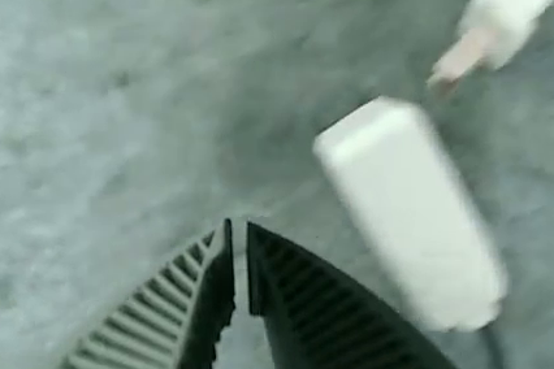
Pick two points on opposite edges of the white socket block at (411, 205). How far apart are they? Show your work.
Actual size ~ 5.7 cm
Edges: (356, 112), (483, 325)
Apparent size = sqrt((483 - 356)**2 + (325 - 112)**2) = 248 px
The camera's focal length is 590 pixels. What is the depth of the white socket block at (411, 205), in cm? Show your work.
Depth = focal length * actual size / apparent size = 590 * 5.7 / 248 = 13.6 cm
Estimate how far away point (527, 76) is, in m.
0.151
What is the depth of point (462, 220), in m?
0.132
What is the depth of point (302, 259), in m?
0.107
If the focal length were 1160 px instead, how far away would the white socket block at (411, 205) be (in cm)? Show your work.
Depth = focal length * actual size / apparent size = 1160 * 5.7 / 248 = 26.7 cm
